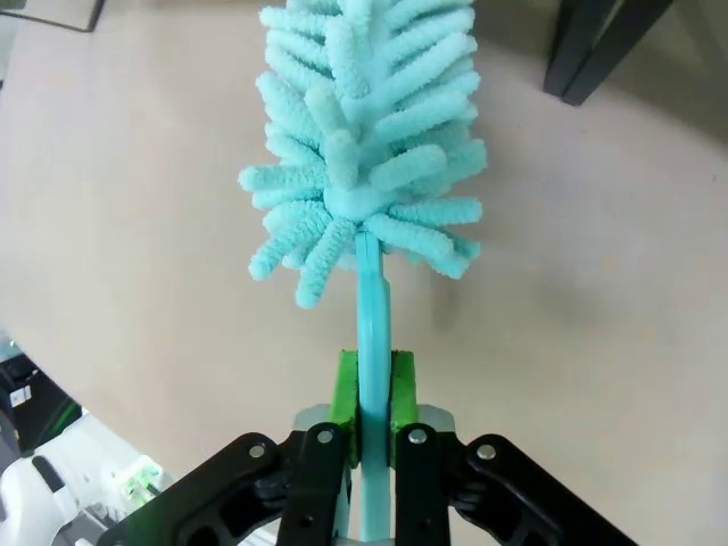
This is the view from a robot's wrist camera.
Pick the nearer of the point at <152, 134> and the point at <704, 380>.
the point at <704, 380>
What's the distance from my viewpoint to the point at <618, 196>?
19 centimetres
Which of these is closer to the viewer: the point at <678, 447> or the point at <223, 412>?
the point at <678, 447>
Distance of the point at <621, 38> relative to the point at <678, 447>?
26 centimetres
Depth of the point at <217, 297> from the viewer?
28 centimetres
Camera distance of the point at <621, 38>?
9 centimetres
